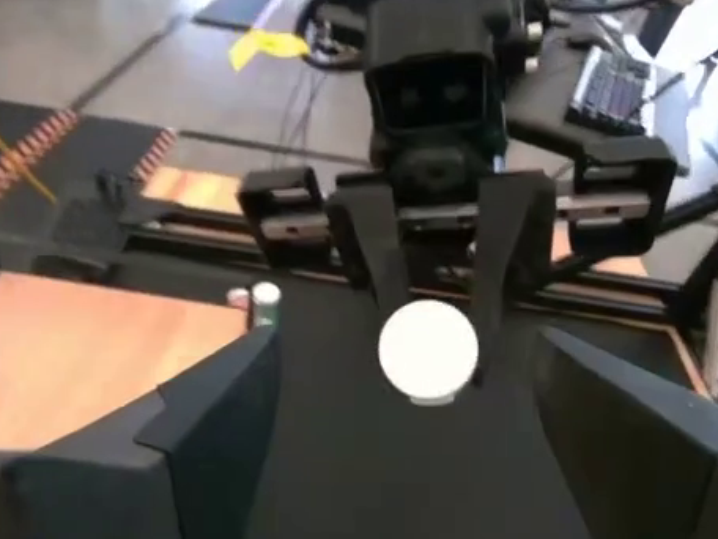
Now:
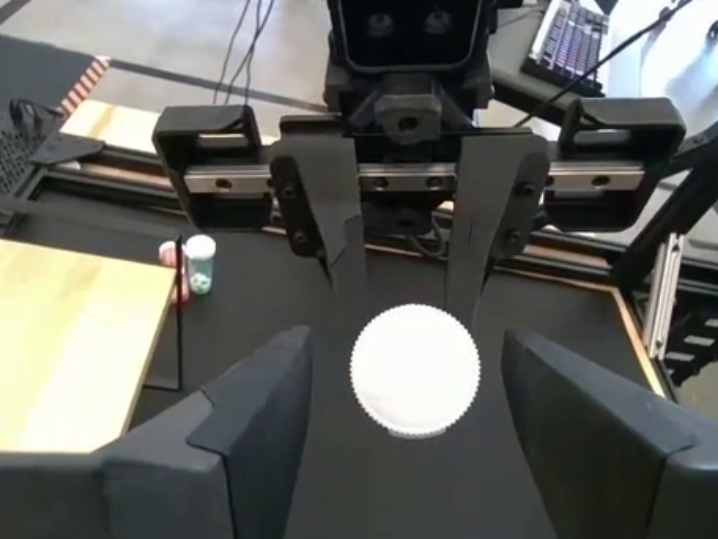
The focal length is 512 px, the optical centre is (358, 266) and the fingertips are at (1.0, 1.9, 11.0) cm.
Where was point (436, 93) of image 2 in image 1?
[458, 147]
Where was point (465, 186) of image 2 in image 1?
[483, 220]
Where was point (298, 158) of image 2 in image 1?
[348, 205]
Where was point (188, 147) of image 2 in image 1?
[263, 202]
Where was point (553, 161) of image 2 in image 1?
[562, 196]
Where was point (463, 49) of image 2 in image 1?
[478, 111]
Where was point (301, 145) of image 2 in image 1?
[350, 195]
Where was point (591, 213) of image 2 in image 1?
[610, 241]
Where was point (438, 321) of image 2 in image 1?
[446, 314]
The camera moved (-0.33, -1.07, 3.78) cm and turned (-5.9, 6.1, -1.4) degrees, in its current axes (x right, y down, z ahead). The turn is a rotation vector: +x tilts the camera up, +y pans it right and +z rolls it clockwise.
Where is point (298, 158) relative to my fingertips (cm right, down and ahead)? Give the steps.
Match in image 1: (348, 205)
Lens distortion: small
With the camera's turn undone = (348, 205) rotated by (5.9, -6.1, 1.4) degrees = (295, 149)
Shift in y = 149 − 158 = -9 px, too small to triangulate
Depth ≈ 16.8 cm
Right of the camera = (x − centre x) × depth / focal length = (298 − 358) × 16.8 / 512 = -2.0 cm
Down from the camera = (y − centre y) × depth / focal length = (158 − 266) × 16.8 / 512 = -3.5 cm
From the fingertips = (right, down, depth) − fingertips = (-2.0, -3.5, 16.8) − (1.0, 1.9, 11.0) = (-3.0, -5.4, 5.8) cm
Between the fingers? no
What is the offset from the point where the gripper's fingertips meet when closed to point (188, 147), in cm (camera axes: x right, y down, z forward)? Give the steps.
Match in image 1: (263, 202)
Lens distortion: small, but the point shifts too little to triangulate reliably
Depth ≈ 19.0 cm
Right of the camera = (x − centre x) × depth / focal length = (188 − 358) × 19.0 / 512 = -6.3 cm
Down from the camera = (y − centre y) × depth / focal length = (147 − 266) × 19.0 / 512 = -4.4 cm
From the fingertips = (right, down, depth) − fingertips = (-6.3, -4.4, 19.0) − (1.0, 1.9, 11.0) = (-7.3, -6.3, 8.0) cm
Between the fingers? no
